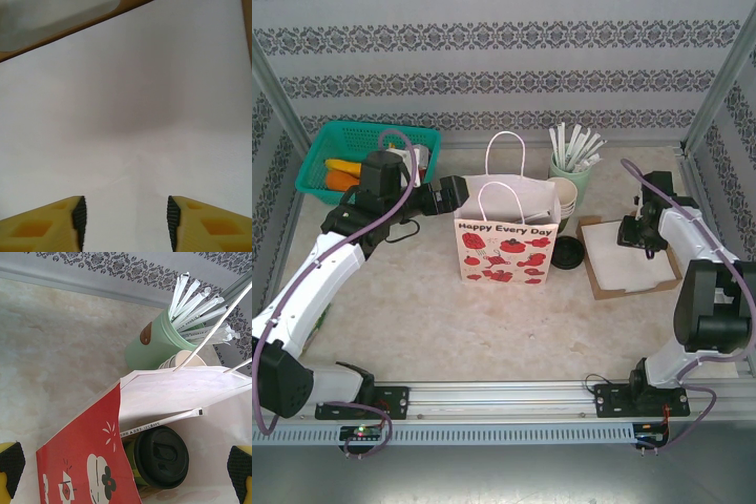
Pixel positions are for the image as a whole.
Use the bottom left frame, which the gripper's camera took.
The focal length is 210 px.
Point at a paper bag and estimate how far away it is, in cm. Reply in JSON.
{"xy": [207, 408], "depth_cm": 30.8}
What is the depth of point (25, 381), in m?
0.357
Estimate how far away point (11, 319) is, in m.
0.390
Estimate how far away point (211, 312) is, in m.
0.420
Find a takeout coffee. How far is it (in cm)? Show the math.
Pixel: (161, 457)
Opposite edges: (148, 429), (171, 488)
Span in pixels = sqrt((171 - 148)^2 + (488 - 429)^2) = 63 px
Real span: about 8.2 cm
Distance = focal length * real span / span in pixels = 210 * 8.2 / 63 = 27.3 cm
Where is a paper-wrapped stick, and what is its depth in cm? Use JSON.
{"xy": [162, 423], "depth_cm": 30.5}
